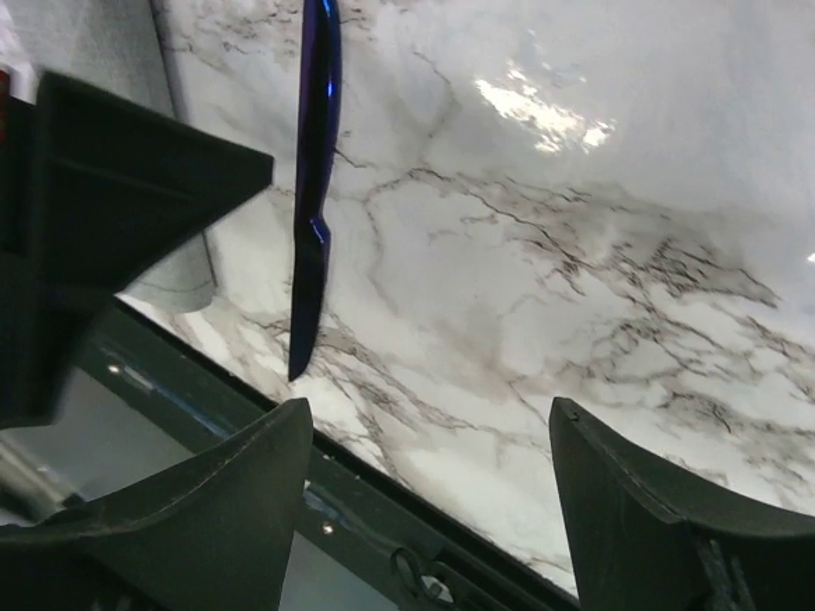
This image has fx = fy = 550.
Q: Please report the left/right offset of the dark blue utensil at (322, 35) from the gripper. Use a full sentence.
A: The side offset from the fingertips to the dark blue utensil at (322, 35) works out to 4.0 centimetres to the left.
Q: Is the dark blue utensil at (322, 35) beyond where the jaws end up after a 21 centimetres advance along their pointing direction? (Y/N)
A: N
